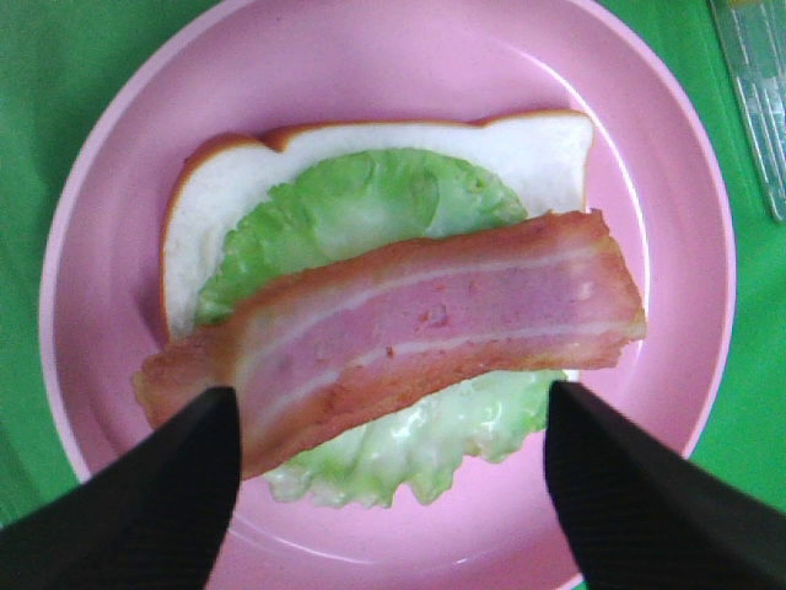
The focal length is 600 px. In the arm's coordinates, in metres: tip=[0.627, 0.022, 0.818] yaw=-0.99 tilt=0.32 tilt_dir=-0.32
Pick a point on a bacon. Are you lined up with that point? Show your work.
Bacon: at (337, 344)
Spot straight below the gripper: (341, 350)
Gap right in the image ≈ -0.001 m
Gap up in the image ≈ 0.002 m
Image right, in the arm's axes = (cos(yaw), sin(yaw)) = (cos(-0.99), sin(-0.99)) = (0.549, -0.836)
Image up, in the arm's axes = (-sin(yaw), cos(yaw)) = (0.836, 0.549)
Move = gap right × image right + gap up × image up = -0.001 × (0.549, -0.836) + 0.002 × (0.836, 0.549) = (0.001, 0.002) m
Goal = tip + move = (0.627, 0.022) + (0.001, 0.002) = (0.628, 0.024) m
Distance to move = √(0.001² + 0.002²) = 0.002 m
Lined up (within 0.02 m)? 0.002 < 0.02, so yes
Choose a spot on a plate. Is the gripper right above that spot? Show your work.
Plate: at (254, 66)
Spot straight below the gripper: (341, 350)
Gap right in the image ≈ -0.021 m
Gap up in the image ≈ 0.077 m
Image right, in the arm's axes = (cos(yaw), sin(yaw)) = (cos(-0.99), sin(-0.99)) = (0.549, -0.836)
Image up, in the arm's axes = (-sin(yaw), cos(yaw)) = (0.836, 0.549)
Move = gap right × image right + gap up × image up = -0.021 × (0.549, -0.836) + 0.077 × (0.836, 0.549) = (0.053, 0.060) m
Goal = tip + move = (0.627, 0.022) + (0.053, 0.060) = (0.680, 0.082) m
Distance to move = √(0.053² + 0.060²) = 0.080 m
Lined up (within 0.02 m)? 0.080 ≥ 0.02, so no
